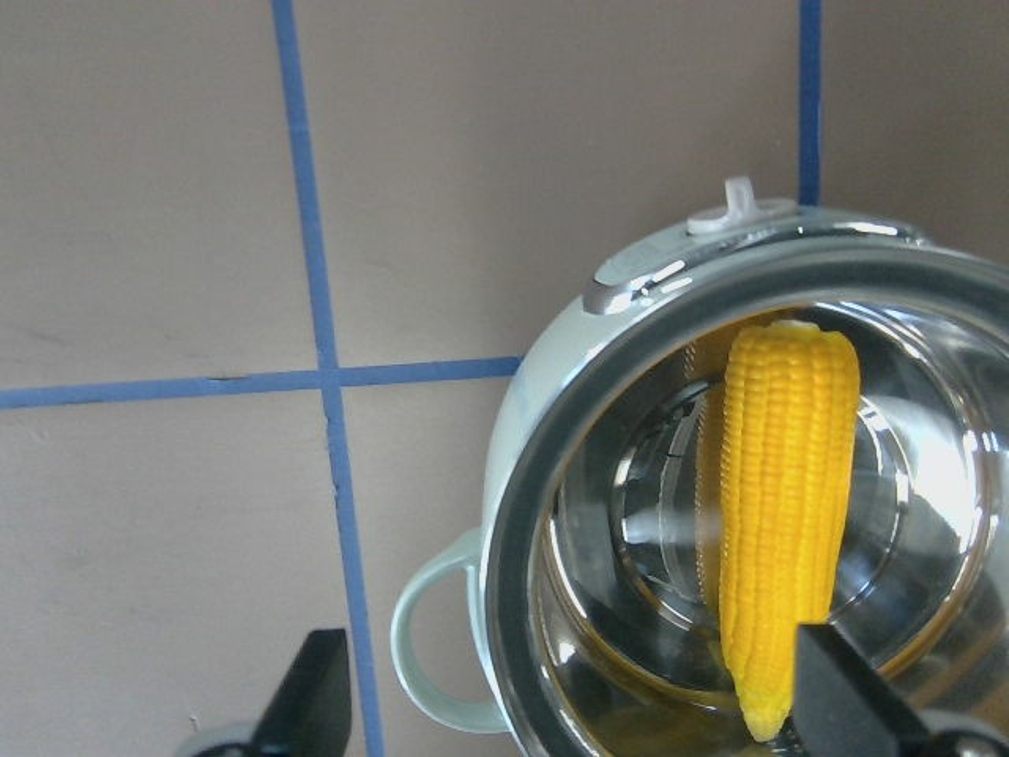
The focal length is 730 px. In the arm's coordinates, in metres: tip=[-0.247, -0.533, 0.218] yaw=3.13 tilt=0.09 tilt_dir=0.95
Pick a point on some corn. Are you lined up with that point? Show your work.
Corn: at (793, 371)
Where the gripper would land: (558, 507)
Offset right in the image ≈ 0.086 m
Offset up in the image ≈ 0.041 m
Image right, in the arm's axes = (cos(yaw), sin(yaw)) = (cos(3.13), sin(3.13)) = (-1.000, 0.012)
Image up, in the arm's axes = (-sin(yaw), cos(yaw)) = (-0.012, -1.000)
Move = offset right × image right + offset up × image up = 0.086 × (-1.000, 0.012) + 0.041 × (-0.012, -1.000) = (-0.086, -0.040) m
Goal = tip + move = (-0.247, -0.533) + (-0.086, -0.040) = (-0.333, -0.573) m
Length of the move = √((-0.086)² + (-0.040)²) = 0.095 m
Lined up (within 0.02 m)? 0.095 ≥ 0.02, so no
